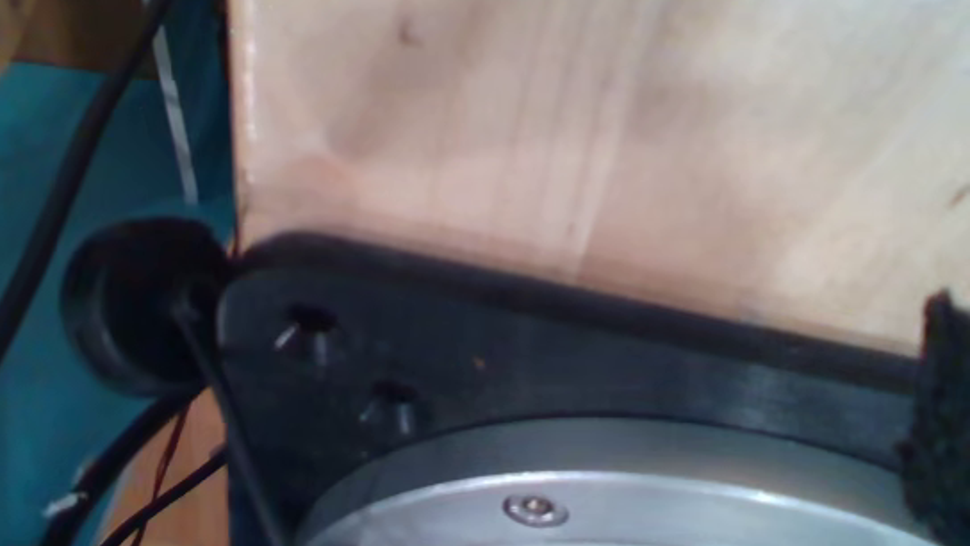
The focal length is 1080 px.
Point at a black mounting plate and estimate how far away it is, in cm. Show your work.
Pixel: (366, 350)
Opposite edges: (234, 383), (793, 333)
Apparent span = sqrt((793 - 234)^2 + (383 - 333)^2) = 561 px
Physical span ≈ 7.6 cm
Distance from the camera = focal length * physical span / apparent span = 1080 * 7.6 / 561 = 14.6 cm
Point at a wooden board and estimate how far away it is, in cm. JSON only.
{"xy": [658, 75], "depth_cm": 11.1}
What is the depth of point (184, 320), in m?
0.150
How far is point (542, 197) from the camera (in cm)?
12.6
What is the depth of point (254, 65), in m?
0.120
